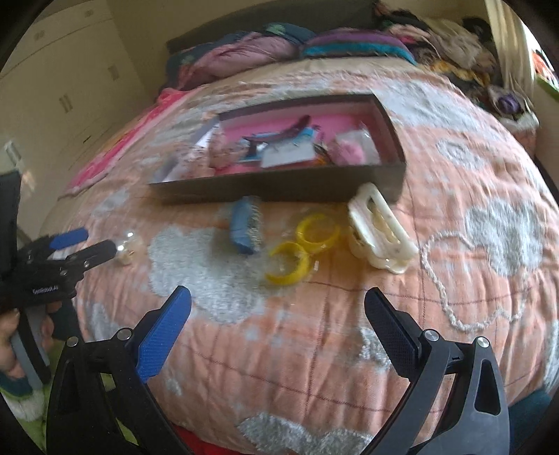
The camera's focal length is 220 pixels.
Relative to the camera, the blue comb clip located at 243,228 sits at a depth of 7.0 in.
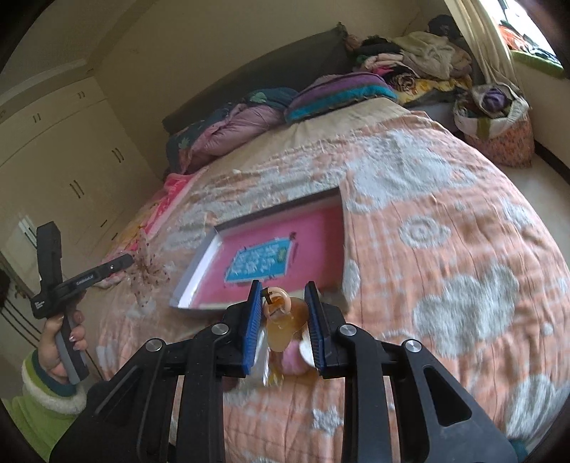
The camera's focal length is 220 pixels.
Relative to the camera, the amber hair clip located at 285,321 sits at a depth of 4.8 in.
